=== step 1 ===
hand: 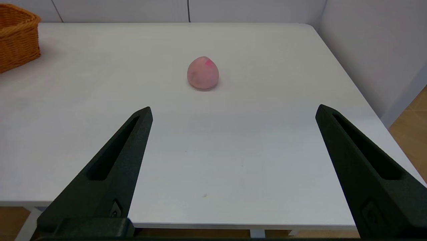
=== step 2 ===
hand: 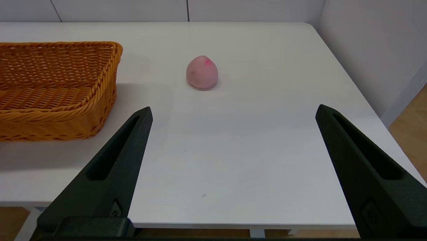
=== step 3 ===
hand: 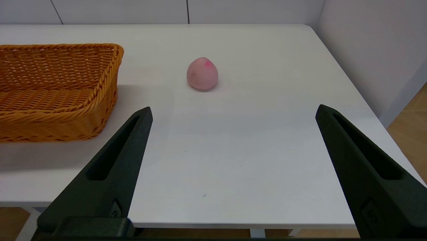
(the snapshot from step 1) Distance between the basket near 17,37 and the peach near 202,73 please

About 405 millimetres apart.

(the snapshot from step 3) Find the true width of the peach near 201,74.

Around 59 millimetres, I'd say.

